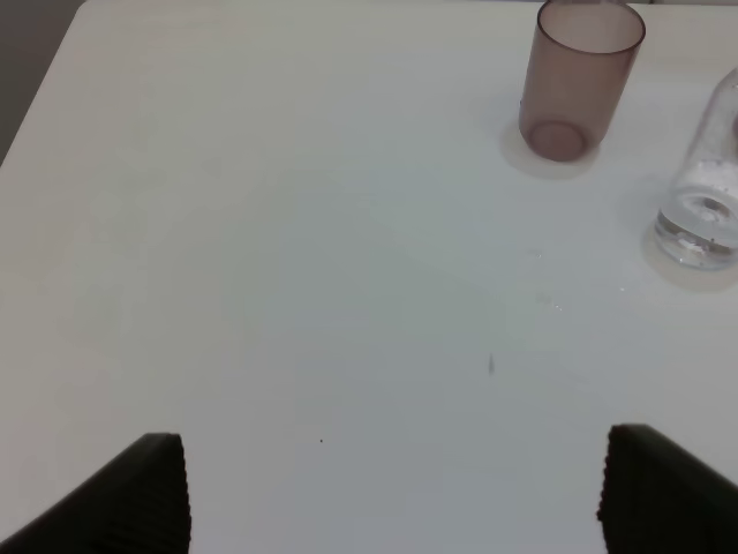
When you look at this picture and think about how far things are from the camera, which would you say is nearer, the bottle located at (702, 202) or point (729, 478)?
Options: point (729, 478) | the bottle located at (702, 202)
Answer: point (729, 478)
Which is at a greater distance from the camera, point (141, 487) or point (520, 139)?
Options: point (520, 139) | point (141, 487)
Answer: point (520, 139)
Depth comparison between point (92, 332) and point (511, 473): which is farther?
Options: point (92, 332) | point (511, 473)
Answer: point (92, 332)
How far away from the viewer does the mauve cup located at (575, 77) sit?
Options: 43 centimeters | 72 centimeters
Answer: 43 centimeters
How far apart, point to point, are point (520, 139) and the mauve cup located at (575, 77)?
Options: 4 centimeters | 2 centimeters | 7 centimeters
Answer: 7 centimeters
Estimate the camera's range to point (230, 469).
Options: 33 centimeters | 16 centimeters
Answer: 33 centimeters
